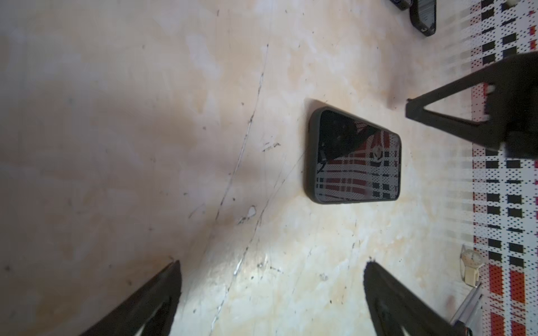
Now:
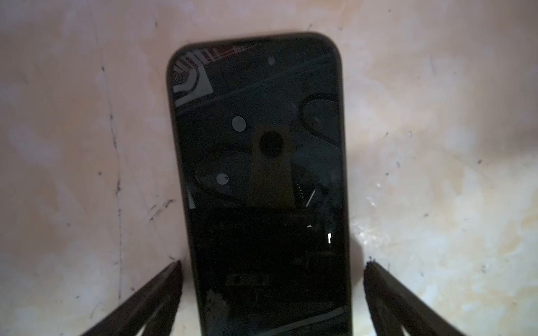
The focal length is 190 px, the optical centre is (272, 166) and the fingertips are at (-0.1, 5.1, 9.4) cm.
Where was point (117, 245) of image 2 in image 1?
[235, 160]
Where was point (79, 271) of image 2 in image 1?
[197, 170]
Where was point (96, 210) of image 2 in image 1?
[230, 128]
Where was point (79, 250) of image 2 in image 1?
[204, 152]
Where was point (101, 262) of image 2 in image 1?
[218, 169]
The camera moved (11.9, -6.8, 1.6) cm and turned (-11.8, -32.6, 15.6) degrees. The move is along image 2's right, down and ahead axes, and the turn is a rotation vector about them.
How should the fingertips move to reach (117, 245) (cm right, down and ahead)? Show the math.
Match in image 1: (235, 160)
Lens distortion: small
With the camera's turn undone = (235, 160) rotated by (11.8, 32.6, -15.6) degrees = (340, 113)
Shift in x = 340 - 117 = 223 px
Pixels from centre = 340 - 272 = 68 px
Depth = (focal length * move right - pixels from centre * move ahead) / shift = (190 * 11.9 - 68 * 1.6) / 223 = (2261 - 108.8) / 223 = 2152.2 / 223 = 9.7 cm
Right of the camera ~ -7.9 cm
Down from the camera ~ 3.8 cm
Offset = (right, down, depth) - fingertips = (-7.9, 3.8, 9.7) - (-0.1, 5.1, 9.4) = (-7.8, -1.3, 0.3) cm
Would the fingertips close on that exact spot? no
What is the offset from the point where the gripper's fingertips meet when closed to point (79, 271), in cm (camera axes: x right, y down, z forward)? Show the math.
Match in image 1: (197, 170)
Lens distortion: small
With the camera's turn undone = (197, 170) rotated by (11.8, 32.6, -15.6) degrees = (306, 135)
Shift in x = 306 - 79 = 227 px
Pixels from centre = 306 - 272 = 34 px
Depth = (focal length * move right - pixels from centre * move ahead) / shift = (190 * 11.9 - 34 * 1.6) / 227 = (2261 - 54.4) / 227 = 2206.6 / 227 = 9.7 cm
Right of the camera ~ -10.0 cm
Down from the camera ~ 5.1 cm
Offset = (right, down, depth) - fingertips = (-10.0, 5.1, 9.7) - (-0.1, 5.1, 9.4) = (-9.9, 0.0, 0.3) cm
Would the fingertips close on that exact spot? no
